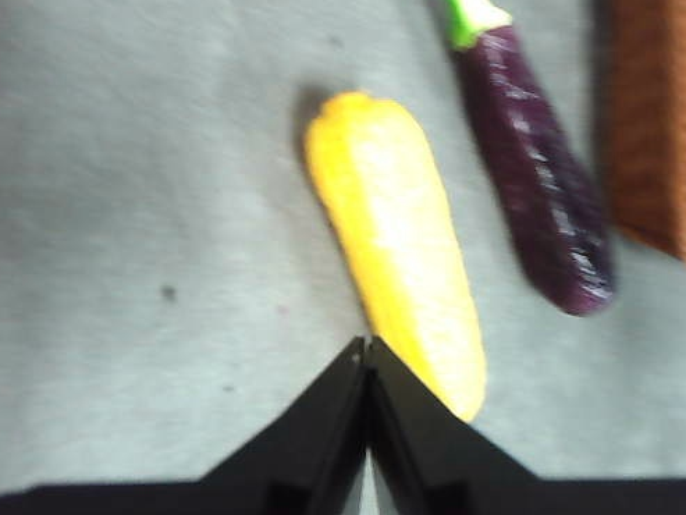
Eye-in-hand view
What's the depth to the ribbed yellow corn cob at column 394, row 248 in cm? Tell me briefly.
Looks like 22.5 centimeters.
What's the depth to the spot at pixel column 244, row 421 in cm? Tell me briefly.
Looks like 22.0 centimeters.
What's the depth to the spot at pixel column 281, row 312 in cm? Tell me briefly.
Looks like 23.2 centimeters.
